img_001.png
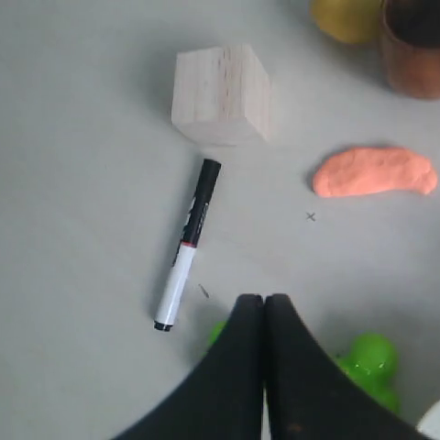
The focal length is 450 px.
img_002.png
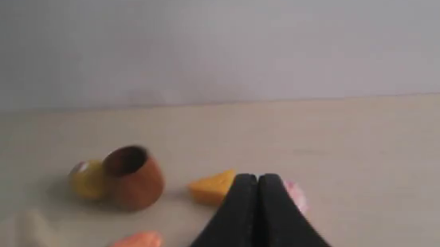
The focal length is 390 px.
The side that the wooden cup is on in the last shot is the left.
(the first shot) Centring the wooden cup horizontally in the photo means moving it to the left.
